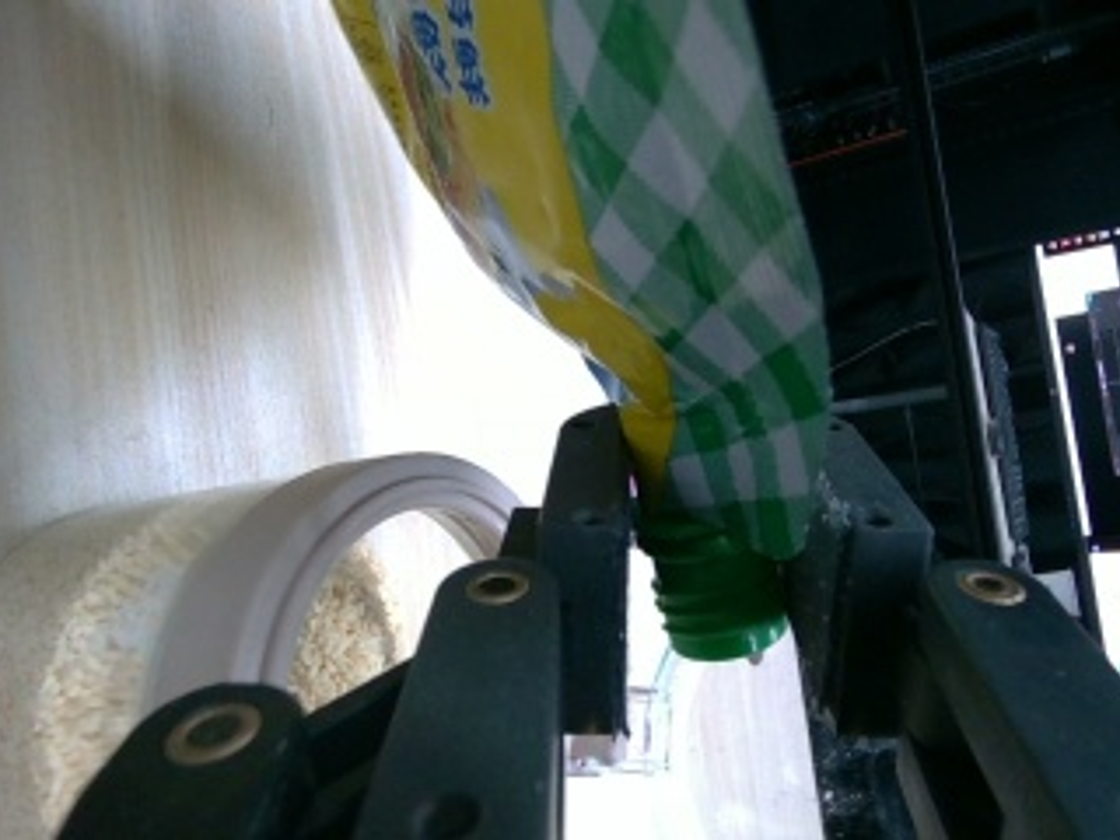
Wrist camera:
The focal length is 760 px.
<question>Ignore everything else; how wide is the green screw cap at (715, 586)?</question>
<answer>Probably around 1.4 centimeters.</answer>
<question>Where along the depth axis is the green screw cap at (715, 586), counting from the camera?</question>
<answer>The green screw cap at (715, 586) sits about 9.0 centimeters away.</answer>
